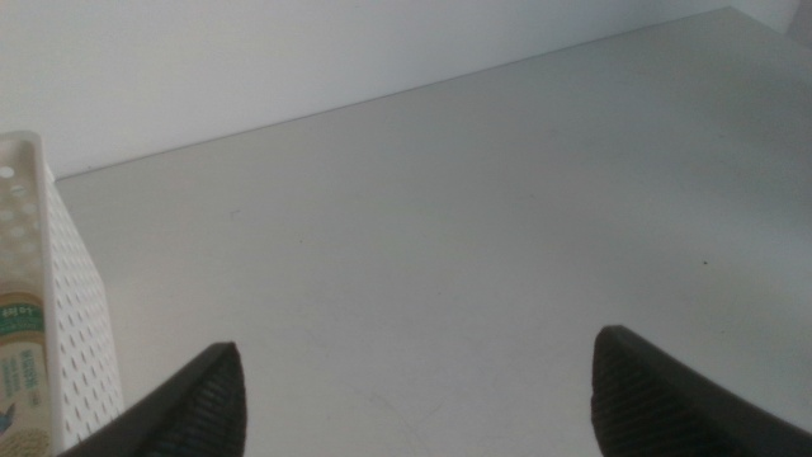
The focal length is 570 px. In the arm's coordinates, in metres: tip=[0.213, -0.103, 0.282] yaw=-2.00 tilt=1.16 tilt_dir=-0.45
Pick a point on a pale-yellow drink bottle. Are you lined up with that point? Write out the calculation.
Pale-yellow drink bottle: pixel (19, 370)
Going straight down, the gripper lands: below the image
Error right in the image ≈ -0.233 m
Error up in the image ≈ 0.129 m
Image right, in the arm's axes = (cos(yaw), sin(yaw)) = (cos(-2.00), sin(-2.00)) = (-0.416, -0.909)
Image up, in the arm's axes = (-sin(yaw), cos(yaw)) = (0.909, -0.416)
Move = error right × image right + error up × image up = -0.233 × (-0.416, -0.909) + 0.129 × (0.909, -0.416) = (0.214, 0.158) m
New position = tip + move = (0.213, -0.103) + (0.214, 0.158) = (0.427, 0.055) m
Length of the move = √(0.214² + 0.158²) = 0.266 m
Lined up (within 0.02 m)? 0.266 ≥ 0.02, so no
